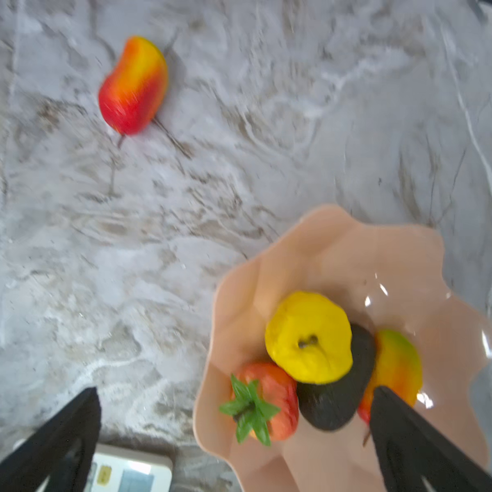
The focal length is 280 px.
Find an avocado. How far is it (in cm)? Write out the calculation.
Position in the image: (329, 404)
Opposite edges: (307, 420), (375, 343)
Apparent size = sqrt((375 - 307)^2 + (420 - 343)^2) = 103 px
True size ≈ 8.5 cm
Distance from the camera = focal length * true size / apparent size = 280 * 8.5 / 103 = 23.1 cm
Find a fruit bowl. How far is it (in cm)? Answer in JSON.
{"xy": [339, 238], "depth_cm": 24.2}
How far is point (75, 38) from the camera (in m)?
0.263
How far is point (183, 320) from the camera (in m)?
0.263
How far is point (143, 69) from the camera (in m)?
0.230
